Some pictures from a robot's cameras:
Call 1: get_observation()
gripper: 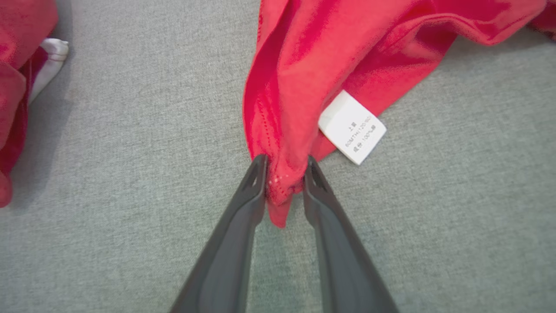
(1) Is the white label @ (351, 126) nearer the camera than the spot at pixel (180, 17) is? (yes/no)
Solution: yes
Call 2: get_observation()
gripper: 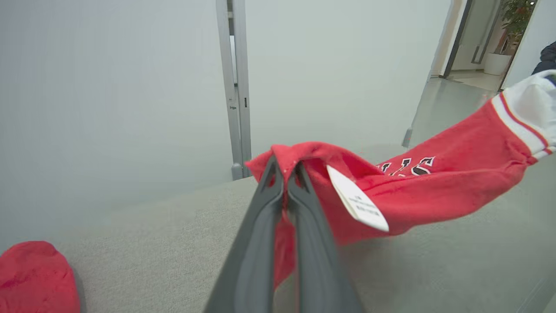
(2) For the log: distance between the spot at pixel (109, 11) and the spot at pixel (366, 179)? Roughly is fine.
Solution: ~698 mm
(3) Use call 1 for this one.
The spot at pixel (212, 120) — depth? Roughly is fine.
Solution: ~126 mm
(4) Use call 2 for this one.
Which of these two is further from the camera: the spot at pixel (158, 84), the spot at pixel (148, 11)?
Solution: the spot at pixel (158, 84)
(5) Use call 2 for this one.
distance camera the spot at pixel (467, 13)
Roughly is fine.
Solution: ~3315 mm
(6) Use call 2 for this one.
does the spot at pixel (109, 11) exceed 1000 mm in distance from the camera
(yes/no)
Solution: no
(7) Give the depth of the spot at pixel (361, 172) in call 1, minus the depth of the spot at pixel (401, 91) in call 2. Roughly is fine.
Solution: -943 mm
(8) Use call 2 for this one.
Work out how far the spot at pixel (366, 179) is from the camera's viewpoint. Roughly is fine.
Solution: ~136 mm
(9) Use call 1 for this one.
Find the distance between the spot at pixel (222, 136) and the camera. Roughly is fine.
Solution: ~123 mm
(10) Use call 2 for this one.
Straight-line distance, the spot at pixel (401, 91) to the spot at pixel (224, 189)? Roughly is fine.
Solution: ~1004 mm
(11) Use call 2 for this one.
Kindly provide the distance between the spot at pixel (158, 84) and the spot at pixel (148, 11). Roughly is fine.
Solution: ~185 mm
